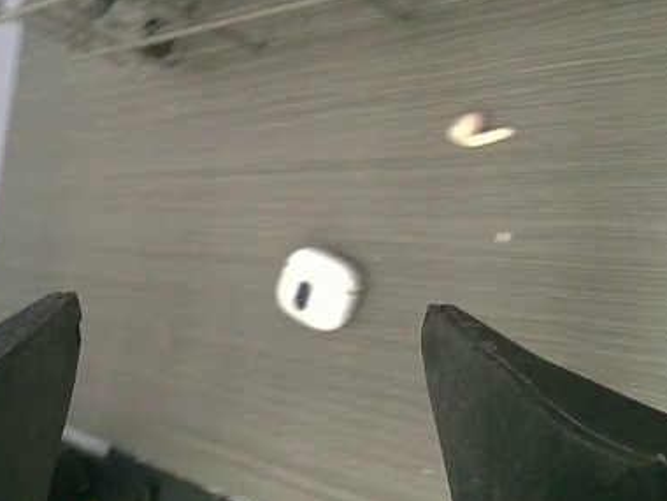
- Camera-to-surface at [506, 159] range? Roughly is fine.
- Depth: 38 centimetres.
- How far is the surface at [506, 159] away from the surface at [148, 377]? Roughly is fine.
- Around 32 centimetres, point to point.
- what is distance of the surface at [376, 190] to the camera
Roughly is fine.
- I'd say 43 centimetres.
- Which is farther from the spot the photo was taken from, the surface at [562, 122] or the surface at [329, 81]?
- The surface at [329, 81] is more distant.
- Could you check which is nearer to the camera, the surface at [643, 181] or the surface at [148, 377]?
- The surface at [643, 181] is in front.
- How far from the camera would you say the surface at [250, 494] is? Roughly is fine.
- Around 46 centimetres.
- Tell me the distance between the surface at [562, 122] and the surface at [329, 81]. Roughly is fine.
- About 16 centimetres, straight-line.
